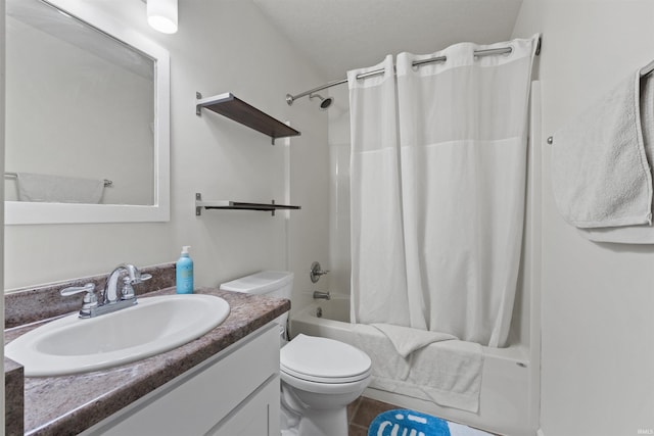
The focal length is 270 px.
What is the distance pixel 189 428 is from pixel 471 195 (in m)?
1.60

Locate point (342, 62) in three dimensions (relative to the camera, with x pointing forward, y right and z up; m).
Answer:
(2.30, 0.13, 1.31)

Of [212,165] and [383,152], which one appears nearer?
[212,165]

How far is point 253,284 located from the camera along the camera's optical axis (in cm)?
133

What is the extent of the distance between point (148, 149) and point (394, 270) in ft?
4.74

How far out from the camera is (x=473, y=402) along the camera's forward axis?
4.78 feet

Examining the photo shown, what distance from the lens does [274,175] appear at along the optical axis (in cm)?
181

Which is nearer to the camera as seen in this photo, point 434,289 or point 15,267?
point 15,267

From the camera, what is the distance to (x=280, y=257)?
6.09 ft

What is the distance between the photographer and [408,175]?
1.68 meters

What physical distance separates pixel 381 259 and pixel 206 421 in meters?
1.35

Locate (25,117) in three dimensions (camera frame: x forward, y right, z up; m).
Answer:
(0.75, -0.82, 0.27)

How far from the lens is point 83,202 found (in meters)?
0.85

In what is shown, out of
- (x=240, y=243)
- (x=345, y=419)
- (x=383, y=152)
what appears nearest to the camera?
(x=345, y=419)

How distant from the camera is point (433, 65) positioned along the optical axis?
1.68 metres

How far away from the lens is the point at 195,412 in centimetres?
61

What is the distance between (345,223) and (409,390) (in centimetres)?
143

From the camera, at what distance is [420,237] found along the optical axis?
1.72 meters

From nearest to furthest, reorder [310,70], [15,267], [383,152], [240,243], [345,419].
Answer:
[15,267] → [345,419] → [240,243] → [383,152] → [310,70]

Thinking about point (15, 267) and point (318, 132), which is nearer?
point (15, 267)

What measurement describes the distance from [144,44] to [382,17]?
1400 mm

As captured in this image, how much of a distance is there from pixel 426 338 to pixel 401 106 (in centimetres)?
140

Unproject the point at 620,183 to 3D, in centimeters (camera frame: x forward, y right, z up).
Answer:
(66, 71, 8)
